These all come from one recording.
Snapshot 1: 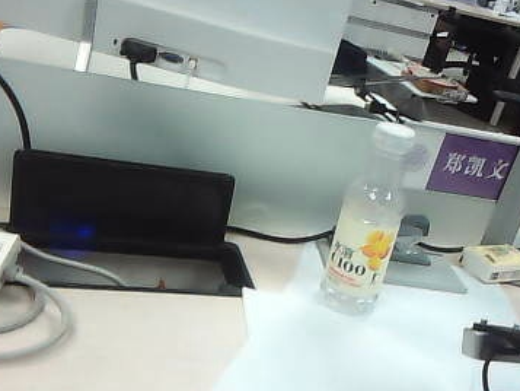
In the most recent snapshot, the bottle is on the right.
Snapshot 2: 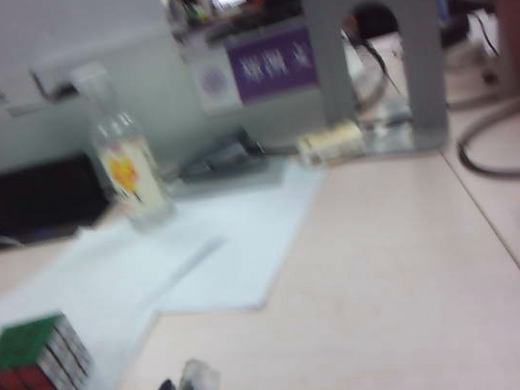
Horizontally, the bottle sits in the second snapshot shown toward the left.
